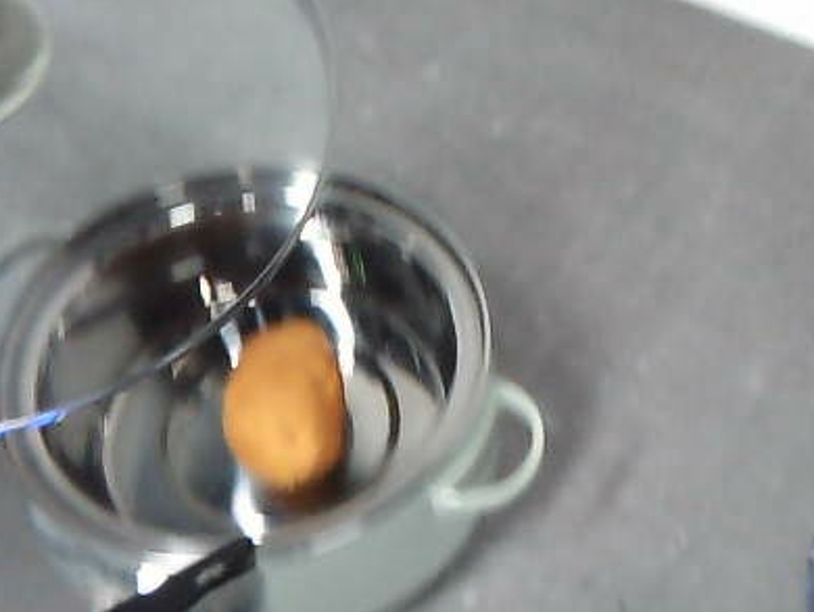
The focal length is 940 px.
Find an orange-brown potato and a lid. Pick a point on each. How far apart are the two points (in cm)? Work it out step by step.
Orange-brown potato: at (282, 404), depth ~ 47.5 cm
Lid: at (63, 153), depth ~ 70.1 cm
Offset in the image plane ~ 28.6 cm
Depth offset = 70.1 - 47.5 = 22.6 cm
Distance = sqrt(offset in the image plane**2 + depth offset**2) = sqrt(28.6**2 + 22.6**2) = 36.5 cm
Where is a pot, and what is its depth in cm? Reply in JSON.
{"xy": [376, 550], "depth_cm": 43.7}
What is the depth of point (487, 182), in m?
0.704
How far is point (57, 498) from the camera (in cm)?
42.2
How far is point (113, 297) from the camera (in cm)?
50.6
